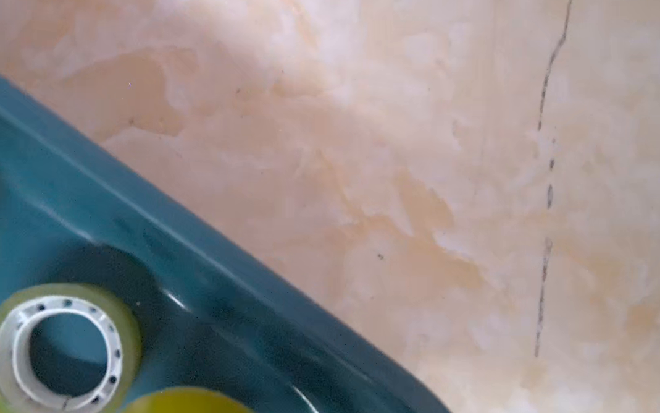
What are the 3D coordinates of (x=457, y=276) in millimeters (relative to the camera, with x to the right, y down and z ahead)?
(47, 26, 175)

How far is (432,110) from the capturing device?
18.4 cm

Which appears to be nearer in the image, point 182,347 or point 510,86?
point 182,347

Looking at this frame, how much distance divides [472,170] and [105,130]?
14.1 centimetres

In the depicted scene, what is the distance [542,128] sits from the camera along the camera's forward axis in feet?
0.654

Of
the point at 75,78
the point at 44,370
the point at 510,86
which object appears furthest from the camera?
the point at 510,86

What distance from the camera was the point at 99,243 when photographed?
0.125 meters

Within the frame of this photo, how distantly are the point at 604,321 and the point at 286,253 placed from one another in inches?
5.27

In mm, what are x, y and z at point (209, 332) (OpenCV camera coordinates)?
(-40, 39, 131)

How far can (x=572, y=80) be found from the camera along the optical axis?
208 millimetres

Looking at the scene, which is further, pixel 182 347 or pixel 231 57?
pixel 231 57

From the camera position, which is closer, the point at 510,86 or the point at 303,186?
the point at 303,186

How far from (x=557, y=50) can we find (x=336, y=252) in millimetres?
125

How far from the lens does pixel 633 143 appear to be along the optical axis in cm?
21.3

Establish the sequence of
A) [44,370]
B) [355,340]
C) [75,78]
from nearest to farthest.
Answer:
1. [355,340]
2. [44,370]
3. [75,78]

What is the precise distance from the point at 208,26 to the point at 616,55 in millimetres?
172

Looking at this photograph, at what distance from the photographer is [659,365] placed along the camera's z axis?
198 millimetres

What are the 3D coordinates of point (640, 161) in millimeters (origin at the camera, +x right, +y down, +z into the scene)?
(125, -15, 212)

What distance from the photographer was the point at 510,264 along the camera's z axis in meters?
0.184

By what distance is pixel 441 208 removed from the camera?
178 mm

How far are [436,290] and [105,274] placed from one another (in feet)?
0.402

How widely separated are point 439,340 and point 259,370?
0.072 m

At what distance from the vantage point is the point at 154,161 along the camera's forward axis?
0.465 feet
